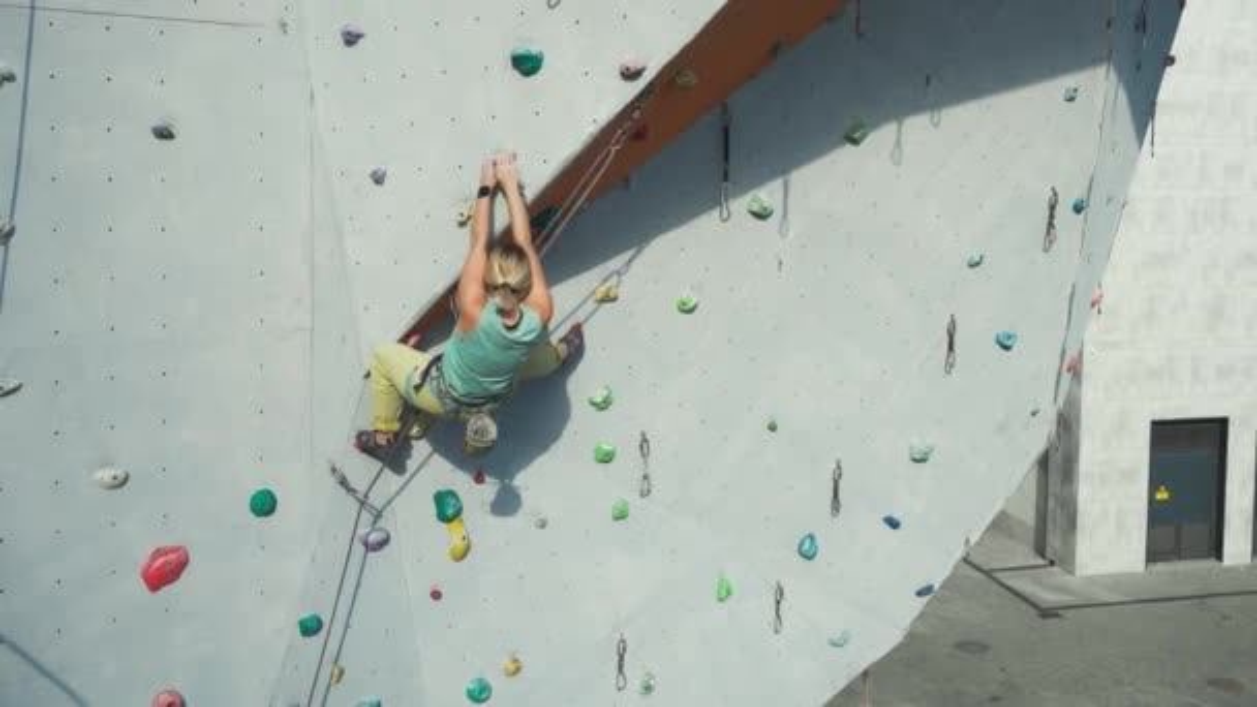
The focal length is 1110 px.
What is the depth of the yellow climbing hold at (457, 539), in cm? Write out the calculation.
Opposite edges: (457, 517), (460, 561)
Real size ≈ 14.7 cm
Apparent size = √((460 − 457)² + (561 − 517)²) = 44 px
Depth = focal length × real size ÷ apparent size = 1110 × 14.7 ÷ 44 = 370.8 cm
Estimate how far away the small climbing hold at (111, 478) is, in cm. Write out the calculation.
Opposite edges: (92, 477), (130, 477)
Real size ≈ 10.3 cm
Apparent size = 130 − 92 = 38 px
Depth = focal length × real size ÷ apparent size = 1110 × 10.3 ÷ 38 = 300.9 cm
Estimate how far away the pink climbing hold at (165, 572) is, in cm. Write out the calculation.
Opposite edges: (141, 568), (186, 568)
Real size ≈ 12.7 cm
Apparent size = 186 − 141 = 45 px
Depth = focal length × real size ÷ apparent size = 1110 × 12.7 ÷ 45 = 313.3 cm
